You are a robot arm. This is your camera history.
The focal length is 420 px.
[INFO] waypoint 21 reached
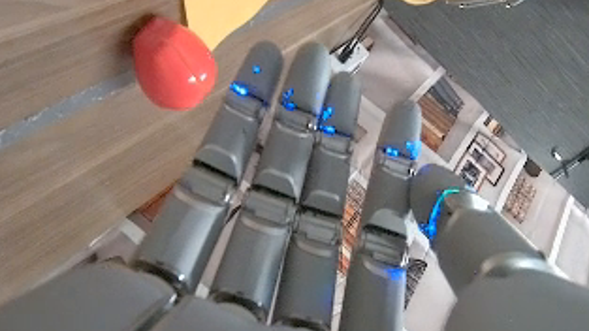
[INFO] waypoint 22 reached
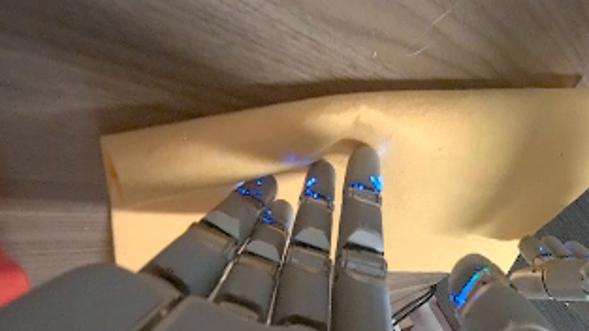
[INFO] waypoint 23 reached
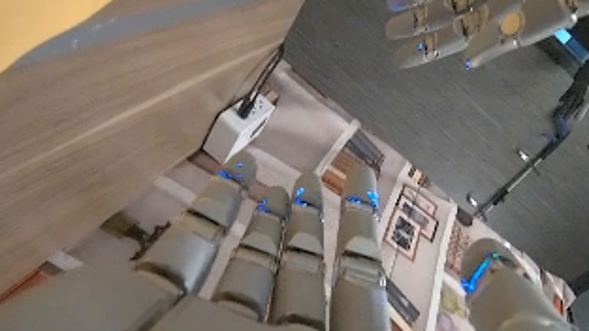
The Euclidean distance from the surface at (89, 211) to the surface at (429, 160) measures 166.4 cm.
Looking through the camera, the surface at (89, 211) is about 44.0 cm away.
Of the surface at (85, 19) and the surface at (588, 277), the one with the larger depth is the surface at (588, 277).
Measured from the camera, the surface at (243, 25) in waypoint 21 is 49.2 cm away.
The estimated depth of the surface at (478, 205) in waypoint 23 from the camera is 186.2 cm.
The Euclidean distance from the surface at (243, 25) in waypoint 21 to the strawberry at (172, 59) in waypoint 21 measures 19.4 cm.
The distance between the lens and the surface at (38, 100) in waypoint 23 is 28.0 cm.
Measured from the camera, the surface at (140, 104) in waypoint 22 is 11.6 cm away.
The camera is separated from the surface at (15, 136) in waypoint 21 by 30.1 cm.
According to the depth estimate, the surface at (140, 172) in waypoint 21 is 53.1 cm from the camera.
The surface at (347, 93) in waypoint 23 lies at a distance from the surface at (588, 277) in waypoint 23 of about 137.6 cm.
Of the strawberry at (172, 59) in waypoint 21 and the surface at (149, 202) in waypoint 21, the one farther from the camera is the surface at (149, 202) in waypoint 21.
